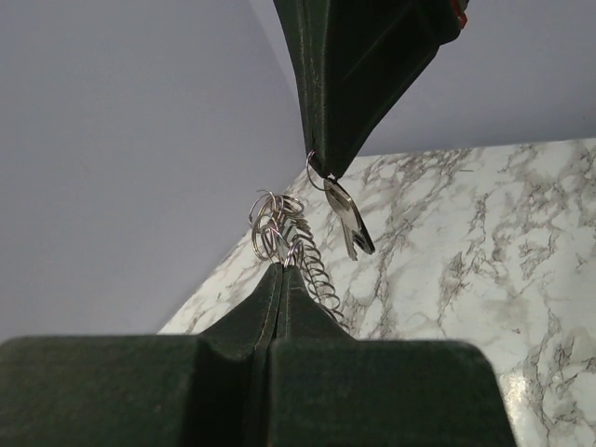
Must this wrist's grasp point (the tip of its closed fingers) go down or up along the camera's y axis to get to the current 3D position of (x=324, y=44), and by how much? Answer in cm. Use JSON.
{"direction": "up", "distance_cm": 8.9}

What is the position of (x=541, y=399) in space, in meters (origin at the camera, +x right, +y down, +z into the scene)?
(0.243, 0.173, 0.363)

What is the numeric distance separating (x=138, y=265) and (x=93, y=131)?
25.4cm

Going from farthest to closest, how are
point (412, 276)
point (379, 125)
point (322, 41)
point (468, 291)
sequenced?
point (379, 125) → point (412, 276) → point (468, 291) → point (322, 41)

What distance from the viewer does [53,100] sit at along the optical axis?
573 mm

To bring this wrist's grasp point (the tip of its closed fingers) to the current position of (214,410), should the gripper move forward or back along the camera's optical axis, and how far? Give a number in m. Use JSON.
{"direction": "back", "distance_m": 0.104}

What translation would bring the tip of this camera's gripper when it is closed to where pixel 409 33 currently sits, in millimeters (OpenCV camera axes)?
(54, -104, 10)

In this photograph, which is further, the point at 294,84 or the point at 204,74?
the point at 294,84

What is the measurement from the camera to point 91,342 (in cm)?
3.4

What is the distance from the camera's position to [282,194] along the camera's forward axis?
97.1 centimetres

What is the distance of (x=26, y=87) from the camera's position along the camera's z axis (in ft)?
1.794

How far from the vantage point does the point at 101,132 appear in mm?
631

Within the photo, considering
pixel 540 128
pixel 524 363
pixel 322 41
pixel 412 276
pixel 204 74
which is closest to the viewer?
pixel 322 41

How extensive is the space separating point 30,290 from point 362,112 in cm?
63.1

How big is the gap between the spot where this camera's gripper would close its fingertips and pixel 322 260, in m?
0.537

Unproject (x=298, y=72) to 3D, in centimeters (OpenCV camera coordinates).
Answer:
(-0.1, -6.5, 15.1)

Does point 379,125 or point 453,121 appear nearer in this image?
point 453,121

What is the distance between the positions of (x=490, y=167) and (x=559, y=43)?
8.70 inches

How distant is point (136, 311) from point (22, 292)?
0.624ft

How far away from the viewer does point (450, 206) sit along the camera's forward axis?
0.644 meters

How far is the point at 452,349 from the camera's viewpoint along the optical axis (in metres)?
0.033

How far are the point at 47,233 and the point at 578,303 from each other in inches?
29.63

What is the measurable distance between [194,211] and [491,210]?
1.871 ft

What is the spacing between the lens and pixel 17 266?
555 millimetres

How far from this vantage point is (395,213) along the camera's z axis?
2.280 ft

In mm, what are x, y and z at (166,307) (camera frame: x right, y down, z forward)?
(-276, 164, 747)

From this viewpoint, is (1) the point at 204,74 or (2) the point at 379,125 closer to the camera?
(1) the point at 204,74
